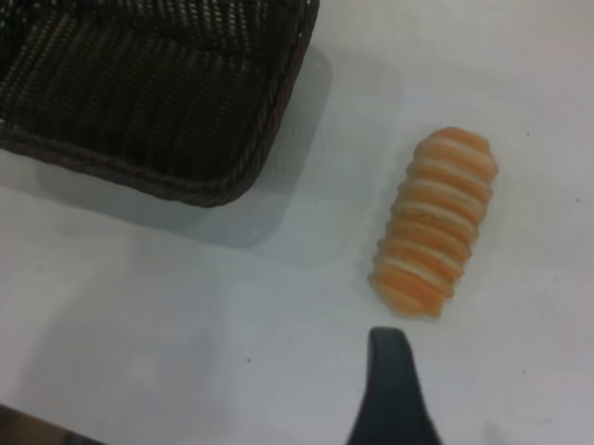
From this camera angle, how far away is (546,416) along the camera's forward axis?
14.95 inches

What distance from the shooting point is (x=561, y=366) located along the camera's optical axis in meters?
0.390

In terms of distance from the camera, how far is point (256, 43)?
1.573 feet

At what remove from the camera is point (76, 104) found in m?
0.499

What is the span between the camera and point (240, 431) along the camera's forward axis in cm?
40.1

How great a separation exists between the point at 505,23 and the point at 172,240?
0.343 metres

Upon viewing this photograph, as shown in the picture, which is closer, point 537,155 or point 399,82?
point 537,155

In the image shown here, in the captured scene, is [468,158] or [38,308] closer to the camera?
[468,158]

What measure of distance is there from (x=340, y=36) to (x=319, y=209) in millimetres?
171

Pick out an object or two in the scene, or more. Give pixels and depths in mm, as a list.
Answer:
- bread [434,220]: 394 mm

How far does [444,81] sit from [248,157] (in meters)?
0.198

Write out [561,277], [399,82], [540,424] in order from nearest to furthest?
[540,424]
[561,277]
[399,82]

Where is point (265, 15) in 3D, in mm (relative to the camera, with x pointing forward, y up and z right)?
(445, 167, -21)

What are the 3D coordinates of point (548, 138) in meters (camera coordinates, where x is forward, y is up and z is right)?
(0.453, 0.071, 0.203)

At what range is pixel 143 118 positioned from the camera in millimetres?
494

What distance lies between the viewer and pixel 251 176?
40.3 centimetres

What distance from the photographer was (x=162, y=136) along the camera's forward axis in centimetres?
48.5

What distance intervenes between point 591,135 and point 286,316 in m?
0.279
